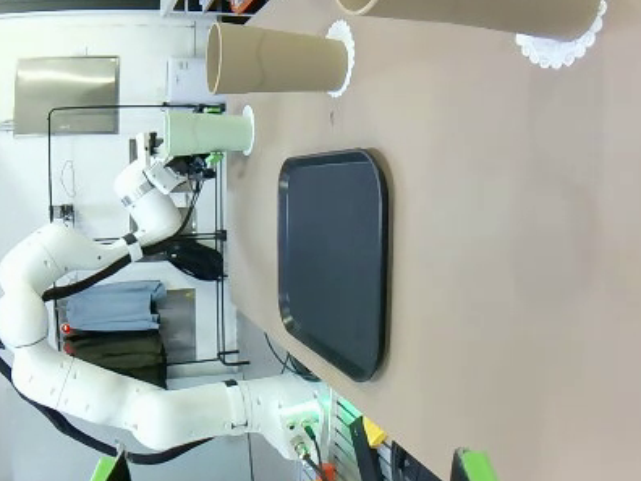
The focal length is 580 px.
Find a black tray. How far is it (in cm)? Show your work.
Pixel: (332, 227)
Opposite edges: (333, 153), (333, 363)
Apparent span = 363 - 153 = 210 px
True span ~ 26.6 cm
Distance from the camera = focal length * true span / apparent span = 580 * 26.6 / 210 = 73.5 cm
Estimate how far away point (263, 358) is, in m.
4.176
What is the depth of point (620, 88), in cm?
29.7
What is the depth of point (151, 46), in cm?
410.2
